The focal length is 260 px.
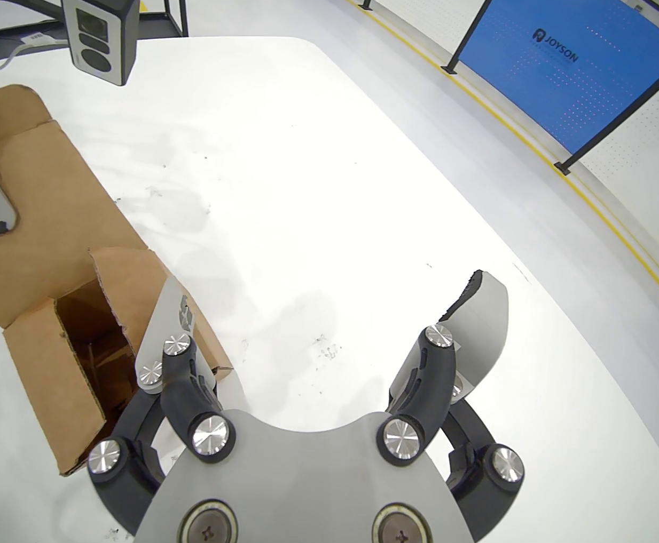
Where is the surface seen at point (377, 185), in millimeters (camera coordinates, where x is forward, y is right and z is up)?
(360, 62, 118)

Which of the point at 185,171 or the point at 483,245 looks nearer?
the point at 185,171

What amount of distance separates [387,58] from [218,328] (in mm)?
2772

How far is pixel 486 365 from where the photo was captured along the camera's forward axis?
0.245 ft

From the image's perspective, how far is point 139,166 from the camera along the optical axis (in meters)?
0.277

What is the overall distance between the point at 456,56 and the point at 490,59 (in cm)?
32.7

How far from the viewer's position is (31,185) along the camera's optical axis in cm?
11.0

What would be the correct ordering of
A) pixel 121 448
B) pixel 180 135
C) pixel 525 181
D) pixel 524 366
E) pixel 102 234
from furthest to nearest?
pixel 525 181
pixel 180 135
pixel 524 366
pixel 102 234
pixel 121 448

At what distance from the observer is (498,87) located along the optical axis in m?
2.172

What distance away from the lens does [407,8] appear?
240.3 cm

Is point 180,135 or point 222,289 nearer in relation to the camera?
point 222,289

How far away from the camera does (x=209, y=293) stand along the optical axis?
23.4cm

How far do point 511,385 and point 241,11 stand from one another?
2.952 metres

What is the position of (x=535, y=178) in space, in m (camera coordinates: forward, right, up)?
(1.831, 1.490, 0.663)

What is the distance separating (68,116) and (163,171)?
160 millimetres

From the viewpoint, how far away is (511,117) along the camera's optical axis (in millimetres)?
2203

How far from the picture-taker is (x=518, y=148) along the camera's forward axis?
1.983 metres

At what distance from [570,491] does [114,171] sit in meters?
0.577

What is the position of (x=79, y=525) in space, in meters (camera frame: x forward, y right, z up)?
(0.142, -0.161, -0.166)

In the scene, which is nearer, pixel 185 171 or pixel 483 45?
pixel 185 171

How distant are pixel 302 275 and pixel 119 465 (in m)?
0.211

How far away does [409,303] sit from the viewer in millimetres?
285

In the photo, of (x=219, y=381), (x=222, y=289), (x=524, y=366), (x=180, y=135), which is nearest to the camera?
(x=219, y=381)
